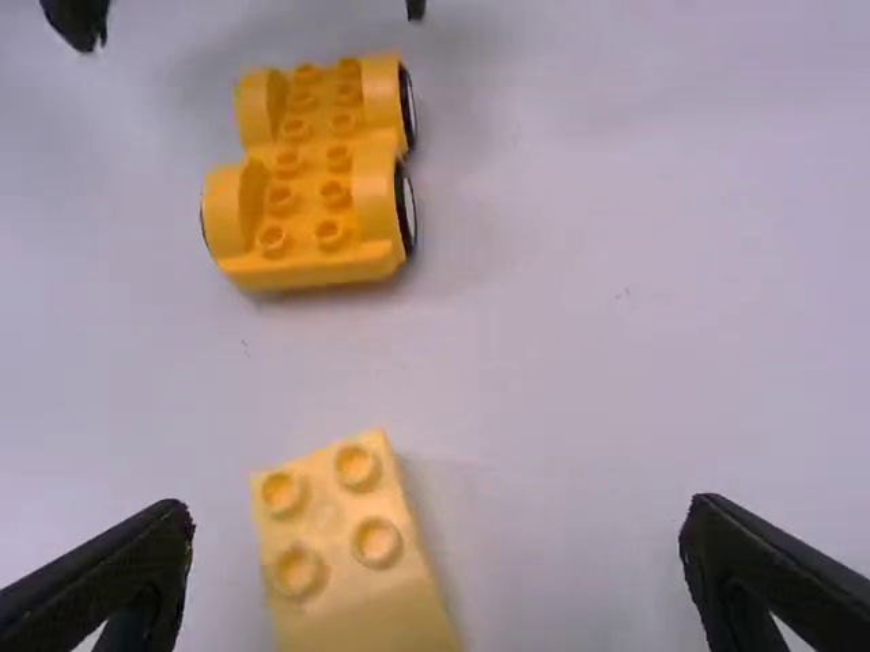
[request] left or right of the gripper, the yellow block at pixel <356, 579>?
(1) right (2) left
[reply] (2)
